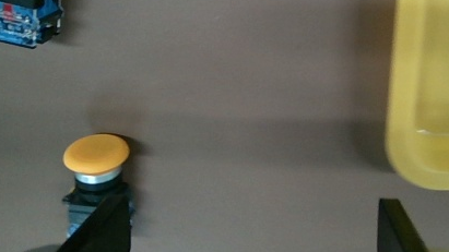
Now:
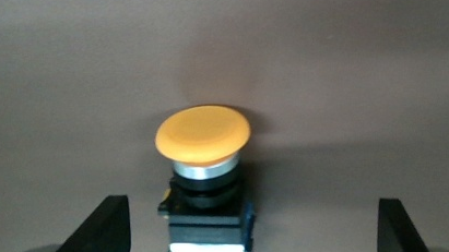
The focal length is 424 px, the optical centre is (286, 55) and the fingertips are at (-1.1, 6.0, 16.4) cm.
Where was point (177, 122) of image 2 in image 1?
[78, 146]
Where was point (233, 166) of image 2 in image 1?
[115, 176]
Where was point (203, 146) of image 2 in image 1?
[93, 163]
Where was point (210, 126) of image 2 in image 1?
[101, 149]
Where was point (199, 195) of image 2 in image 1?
[90, 194]
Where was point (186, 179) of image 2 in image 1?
[81, 183]
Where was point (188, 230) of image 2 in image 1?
[81, 216]
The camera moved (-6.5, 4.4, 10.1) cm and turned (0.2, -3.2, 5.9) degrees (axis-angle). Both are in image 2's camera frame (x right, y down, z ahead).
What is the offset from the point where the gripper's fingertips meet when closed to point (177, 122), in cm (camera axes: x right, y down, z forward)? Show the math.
Match in image 1: (78, 146)
Lens distortion: small
Without the rotation = (78, 146) rotated by (-0.2, 3.2, -5.9) degrees = (117, 165)
Parallax in x = 117 - 177 = -60 px
Pixels from centre = 117 - 286 = -169 px
Depth = (focal length × move right - pixels from centre × move ahead) / parallax = (424 × (-6.5) - (-169) × 10.1) / (-60) = (-2756 - (-1706.9)) / (-60) = -1049.1 / (-60) = 17.5 cm
Right of the camera = (x - centre x) × depth / focal length = (177 - 286) × 17.5 / 424 = -4.5 cm
Down from the camera = (y - centre y) × depth / focal length = (122 - 55) × 17.5 / 424 = 2.8 cm
From the fingertips = (right, down, depth) - fingertips = (-4.5, 2.8, 17.5) - (-1.1, 6.0, 16.4) = (-3.4, -3.2, 1.1) cm
Between the fingers? no
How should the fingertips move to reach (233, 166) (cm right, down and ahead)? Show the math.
Match in image 1: (115, 176)
Lens distortion: small
Without the rotation = (115, 176) rotated by (-0.2, 3.2, -5.9) degrees = (155, 191)
Parallax in x = 155 - 233 = -78 px
Pixels from centre = 155 - 286 = -131 px
Depth = (focal length × move right - pixels from centre × move ahead) / parallax = (424 × (-6.5) - (-131) × 10.1) / (-78) = (-2756 - (-1323.1)) / (-78) = -1432.9 / (-78) = 18.4 cm
Right of the camera = (x - centre x) × depth / focal length = (233 - 286) × 18.4 / 424 = -2.3 cm
Down from the camera = (y - centre y) × depth / focal length = (166 - 55) × 18.4 / 424 = 4.8 cm
From the fingertips = (right, down, depth) - fingertips = (-2.3, 4.8, 18.4) - (-1.1, 6.0, 16.4) = (-1.2, -1.2, 2.0) cm
Between the fingers? no
